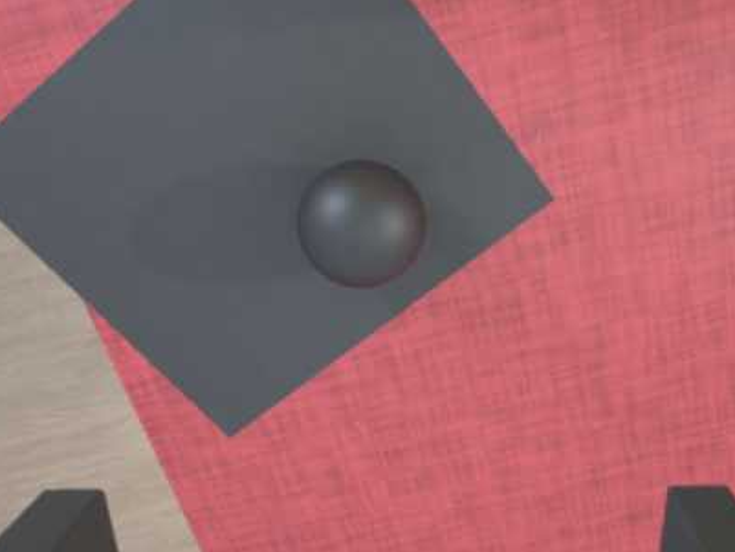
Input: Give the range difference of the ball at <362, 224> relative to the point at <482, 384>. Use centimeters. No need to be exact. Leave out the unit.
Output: -11
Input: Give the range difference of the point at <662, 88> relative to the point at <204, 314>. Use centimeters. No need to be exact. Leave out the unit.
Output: -8
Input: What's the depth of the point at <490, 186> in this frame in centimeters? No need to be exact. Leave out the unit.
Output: 38
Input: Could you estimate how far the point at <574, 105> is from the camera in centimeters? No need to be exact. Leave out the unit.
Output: 36
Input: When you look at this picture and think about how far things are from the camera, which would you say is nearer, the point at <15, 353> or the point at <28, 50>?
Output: point at <28, 50>
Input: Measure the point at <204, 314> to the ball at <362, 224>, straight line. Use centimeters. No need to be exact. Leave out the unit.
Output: 16
